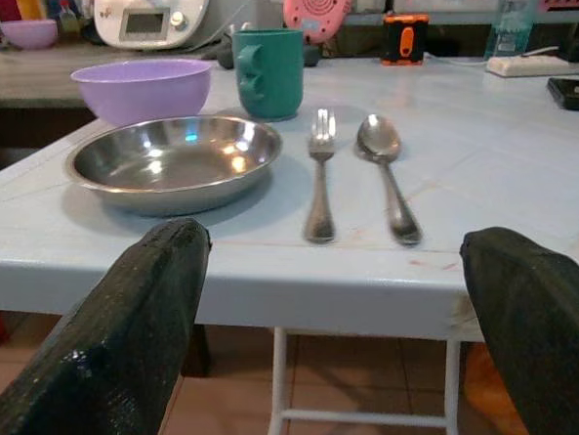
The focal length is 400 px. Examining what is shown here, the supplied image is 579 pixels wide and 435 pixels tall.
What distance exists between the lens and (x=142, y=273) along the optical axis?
0.070 meters

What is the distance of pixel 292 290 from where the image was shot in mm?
221

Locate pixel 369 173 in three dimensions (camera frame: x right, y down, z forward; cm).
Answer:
(6.7, -3.7, 32.9)

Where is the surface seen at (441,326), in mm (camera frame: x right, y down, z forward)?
(86, 61, 221)

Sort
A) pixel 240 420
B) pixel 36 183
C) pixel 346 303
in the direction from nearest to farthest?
1. pixel 346 303
2. pixel 36 183
3. pixel 240 420

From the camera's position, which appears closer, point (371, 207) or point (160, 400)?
point (160, 400)

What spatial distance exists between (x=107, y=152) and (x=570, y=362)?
1.103 feet

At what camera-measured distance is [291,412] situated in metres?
0.836

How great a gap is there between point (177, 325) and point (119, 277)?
0.017 metres

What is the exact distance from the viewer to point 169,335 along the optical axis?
0.076 m

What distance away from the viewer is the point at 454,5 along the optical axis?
2.617ft

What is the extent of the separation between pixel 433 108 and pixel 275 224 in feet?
1.122

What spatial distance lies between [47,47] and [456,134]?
1144 mm

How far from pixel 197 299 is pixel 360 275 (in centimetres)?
13.6

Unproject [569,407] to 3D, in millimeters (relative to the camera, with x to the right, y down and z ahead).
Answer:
(45, 30, 63)

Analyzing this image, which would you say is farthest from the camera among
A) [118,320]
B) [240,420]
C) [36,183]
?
[240,420]

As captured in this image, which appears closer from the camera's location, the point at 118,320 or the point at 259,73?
the point at 118,320

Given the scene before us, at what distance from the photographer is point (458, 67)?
74.2 centimetres

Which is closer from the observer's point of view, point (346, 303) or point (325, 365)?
point (346, 303)

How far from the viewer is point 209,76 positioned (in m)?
0.417

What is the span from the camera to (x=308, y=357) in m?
1.027

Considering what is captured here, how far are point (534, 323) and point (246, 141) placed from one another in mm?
308

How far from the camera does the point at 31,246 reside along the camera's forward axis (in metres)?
0.246
